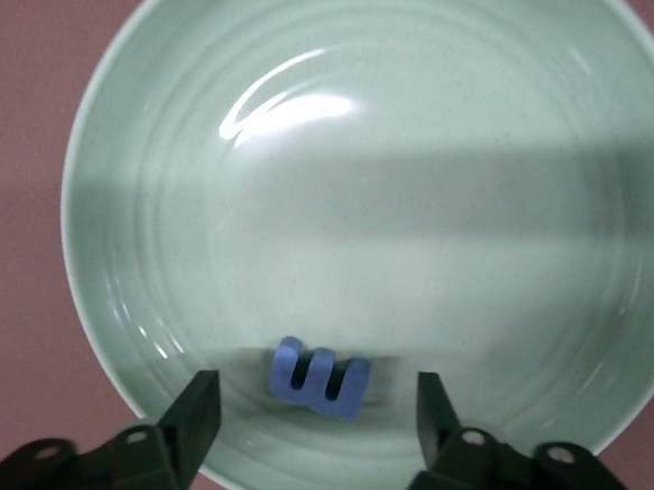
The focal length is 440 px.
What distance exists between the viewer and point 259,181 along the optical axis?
0.156 metres

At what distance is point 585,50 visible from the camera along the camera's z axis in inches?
4.75

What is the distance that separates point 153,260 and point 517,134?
0.136m

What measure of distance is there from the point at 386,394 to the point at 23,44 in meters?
0.186

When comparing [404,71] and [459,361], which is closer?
[404,71]

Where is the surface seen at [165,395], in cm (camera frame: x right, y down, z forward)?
(-6.0, 5.6, 16.4)

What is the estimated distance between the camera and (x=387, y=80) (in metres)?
0.142

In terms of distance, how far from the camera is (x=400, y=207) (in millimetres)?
152

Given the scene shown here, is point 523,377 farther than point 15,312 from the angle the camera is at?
No

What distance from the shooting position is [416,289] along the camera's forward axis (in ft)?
0.517

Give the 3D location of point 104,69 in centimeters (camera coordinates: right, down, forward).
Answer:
(-6.6, -5.2, 13.1)

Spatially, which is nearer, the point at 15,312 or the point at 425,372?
the point at 425,372

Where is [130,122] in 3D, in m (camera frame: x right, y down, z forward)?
(-0.065, -0.040, 0.146)

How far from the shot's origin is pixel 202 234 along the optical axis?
162 millimetres

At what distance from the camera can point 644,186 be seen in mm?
128

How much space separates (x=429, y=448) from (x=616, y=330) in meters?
0.074

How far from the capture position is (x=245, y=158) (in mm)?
155

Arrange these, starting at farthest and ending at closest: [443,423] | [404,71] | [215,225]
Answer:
[215,225] > [404,71] > [443,423]

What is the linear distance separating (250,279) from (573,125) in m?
0.122

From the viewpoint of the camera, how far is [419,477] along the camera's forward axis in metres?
0.089

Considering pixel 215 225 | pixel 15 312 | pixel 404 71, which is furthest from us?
pixel 15 312

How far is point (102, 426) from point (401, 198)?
0.163 m

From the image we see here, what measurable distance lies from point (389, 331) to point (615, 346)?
7.6 cm
